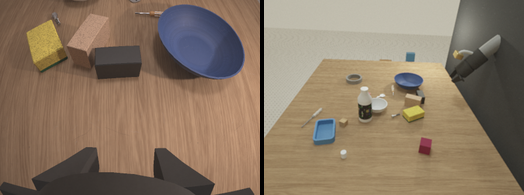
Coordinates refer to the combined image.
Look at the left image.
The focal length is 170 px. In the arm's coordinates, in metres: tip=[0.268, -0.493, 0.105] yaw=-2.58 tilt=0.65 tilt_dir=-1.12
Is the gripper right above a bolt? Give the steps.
Bolt: pixel (55, 18)
Going straight down, the gripper lands at: (123, 157)
Gap right in the image ≈ -0.155 m
Gap up in the image ≈ 0.263 m
Image right, in the arm's axes = (cos(yaw), sin(yaw)) = (cos(-2.58), sin(-2.58)) = (-0.846, -0.533)
Image up, in the arm's axes = (-sin(yaw), cos(yaw)) = (0.533, -0.846)
Move = gap right × image right + gap up × image up = -0.155 × (-0.846, -0.533) + 0.263 × (0.533, -0.846) = (0.271, -0.140) m
Goal = tip + move = (0.268, -0.493) + (0.271, -0.140) = (0.539, -0.633) m
Length of the move = √(0.271² + (-0.140)²) = 0.305 m
Lined up (within 0.02 m)? 0.305 ≥ 0.02, so no
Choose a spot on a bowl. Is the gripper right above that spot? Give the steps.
Bowl: pixel (201, 42)
Going straight down, the gripper lands at: (123, 157)
Gap right in the image ≈ 0.149 m
Gap up in the image ≈ 0.217 m
Image right, in the arm's axes = (cos(yaw), sin(yaw)) = (cos(-2.58), sin(-2.58)) = (-0.846, -0.533)
Image up, in the arm's axes = (-sin(yaw), cos(yaw)) = (0.533, -0.846)
Move = gap right × image right + gap up × image up = 0.149 × (-0.846, -0.533) + 0.217 × (0.533, -0.846) = (-0.010, -0.263) m
Goal = tip + move = (0.268, -0.493) + (-0.010, -0.263) = (0.258, -0.756) m
Length of the move = √((-0.010)² + (-0.263)²) = 0.263 m
Lined up (within 0.02 m)? 0.263 ≥ 0.02, so no
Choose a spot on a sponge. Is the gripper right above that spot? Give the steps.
Sponge: pixel (45, 46)
Going straight down, the gripper lands at: (123, 157)
Gap right in the image ≈ -0.137 m
Gap up in the image ≈ 0.165 m
Image right, in the arm's axes = (cos(yaw), sin(yaw)) = (cos(-2.58), sin(-2.58)) = (-0.846, -0.533)
Image up, in the arm's axes = (-sin(yaw), cos(yaw)) = (0.533, -0.846)
Move = gap right × image right + gap up × image up = -0.137 × (-0.846, -0.533) + 0.165 × (0.533, -0.846) = (0.204, -0.067) m
Goal = tip + move = (0.268, -0.493) + (0.204, -0.067) = (0.472, -0.560) m
Length of the move = √(0.204² + (-0.067)²) = 0.215 m
Lined up (within 0.02 m)? 0.215 ≥ 0.02, so no
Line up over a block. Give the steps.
Block: pixel (117, 62)
Going straight down, the gripper lands at: (123, 157)
Gap right in the image ≈ -0.012 m
Gap up in the image ≈ 0.127 m
Image right, in the arm's axes = (cos(yaw), sin(yaw)) = (cos(-2.58), sin(-2.58)) = (-0.846, -0.533)
Image up, in the arm's axes = (-sin(yaw), cos(yaw)) = (0.533, -0.846)
Move = gap right × image right + gap up × image up = -0.012 × (-0.846, -0.533) + 0.127 × (0.533, -0.846) = (0.078, -0.101) m
Goal = tip + move = (0.268, -0.493) + (0.078, -0.101) = (0.346, -0.594) m
Length of the move = √(0.078² + (-0.101)²) = 0.128 m
Lined up to begin with (within 0.02 m)? 0.128 ≥ 0.02, so no
